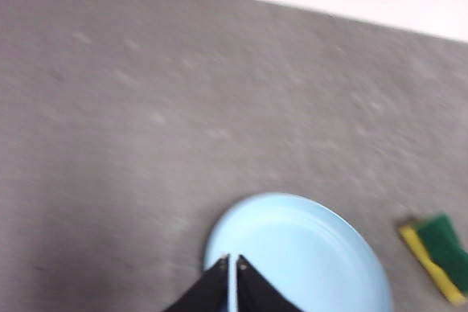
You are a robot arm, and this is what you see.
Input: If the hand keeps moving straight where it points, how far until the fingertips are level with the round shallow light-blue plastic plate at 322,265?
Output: about 9.8 in
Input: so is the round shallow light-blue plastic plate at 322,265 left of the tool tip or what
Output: nope
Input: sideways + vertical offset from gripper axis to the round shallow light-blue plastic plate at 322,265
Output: right by 3.9 in, down by 5.8 in
